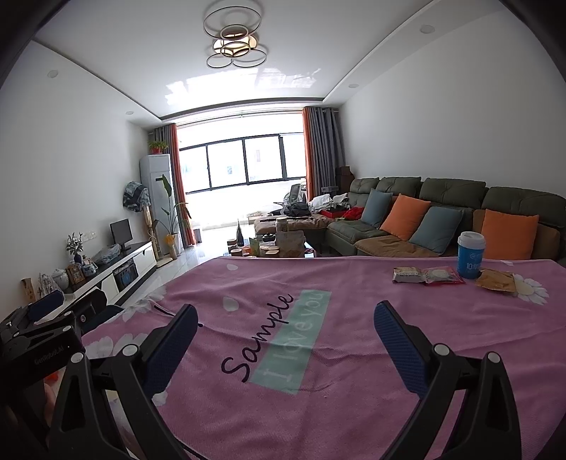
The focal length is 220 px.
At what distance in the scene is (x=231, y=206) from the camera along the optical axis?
4891 mm

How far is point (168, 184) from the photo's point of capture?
2.98 meters

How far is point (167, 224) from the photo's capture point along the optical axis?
3105 millimetres

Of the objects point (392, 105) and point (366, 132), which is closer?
point (392, 105)

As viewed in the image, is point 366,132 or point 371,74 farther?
point 366,132

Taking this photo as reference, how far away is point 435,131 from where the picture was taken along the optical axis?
1473 mm

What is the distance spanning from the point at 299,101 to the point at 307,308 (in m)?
3.81

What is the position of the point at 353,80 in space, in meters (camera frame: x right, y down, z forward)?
(0.956, -2.288, 2.268)

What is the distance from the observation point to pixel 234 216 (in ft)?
16.08

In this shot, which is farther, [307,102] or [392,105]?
[307,102]

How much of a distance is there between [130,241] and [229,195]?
2748 mm

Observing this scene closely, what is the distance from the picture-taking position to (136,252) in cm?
217.2

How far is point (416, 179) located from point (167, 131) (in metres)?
3.89

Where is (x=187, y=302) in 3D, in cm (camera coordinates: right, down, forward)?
(-16.2, 9.5, 32.8)

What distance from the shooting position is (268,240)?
5.610 feet

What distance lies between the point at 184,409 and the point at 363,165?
352.8cm

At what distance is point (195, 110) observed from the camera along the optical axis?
2882 mm
